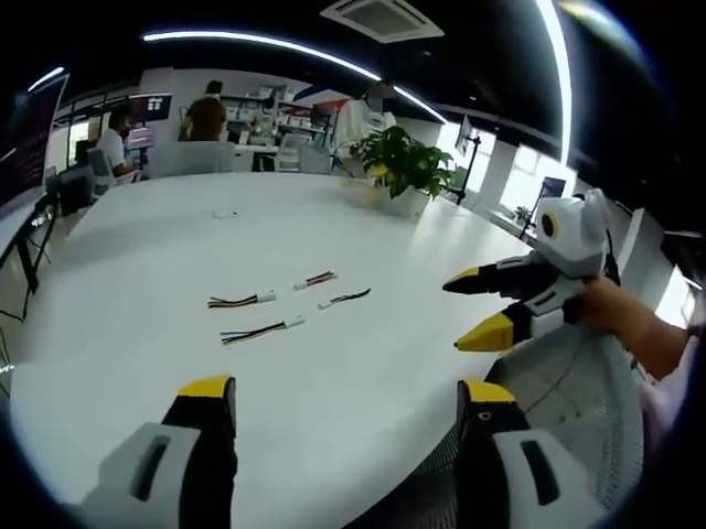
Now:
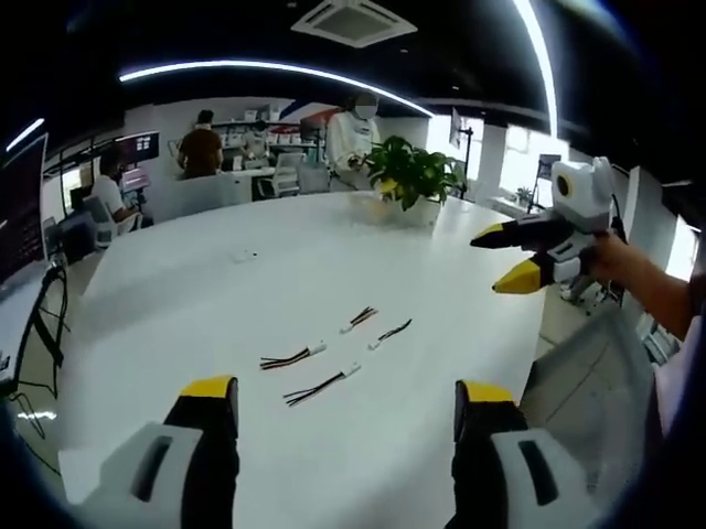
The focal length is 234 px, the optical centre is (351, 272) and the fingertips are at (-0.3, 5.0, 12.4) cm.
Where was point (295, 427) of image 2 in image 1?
[223, 364]
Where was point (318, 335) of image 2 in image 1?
[270, 285]
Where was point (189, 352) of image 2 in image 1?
[150, 287]
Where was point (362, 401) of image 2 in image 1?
[297, 353]
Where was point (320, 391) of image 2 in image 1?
[258, 335]
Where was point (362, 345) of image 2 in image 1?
[312, 303]
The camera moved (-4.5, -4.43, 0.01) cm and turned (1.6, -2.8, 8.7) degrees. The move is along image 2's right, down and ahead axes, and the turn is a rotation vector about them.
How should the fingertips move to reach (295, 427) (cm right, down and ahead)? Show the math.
In image 1: (223, 364)
Lens distortion: too large to triangulate
Estimated depth ≈ 19.8 cm
Right of the camera ≈ -5.9 cm
Down from the camera ≈ 16.0 cm
From the fingertips = (right, down, depth) − fingertips = (-5.9, 16.0, 19.8) − (-0.3, 5.0, 12.4) = (-5.6, 11.0, 7.4) cm
Between the fingers? no
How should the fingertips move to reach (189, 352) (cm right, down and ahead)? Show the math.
In image 1: (150, 287)
Lens distortion: too large to triangulate
Estimated depth ≈ 25.6 cm
Right of the camera ≈ -23.0 cm
Down from the camera ≈ 11.2 cm
From the fingertips = (right, down, depth) − fingertips = (-23.0, 11.2, 25.6) − (-0.3, 5.0, 12.4) = (-22.7, 6.2, 13.2) cm
Between the fingers? no
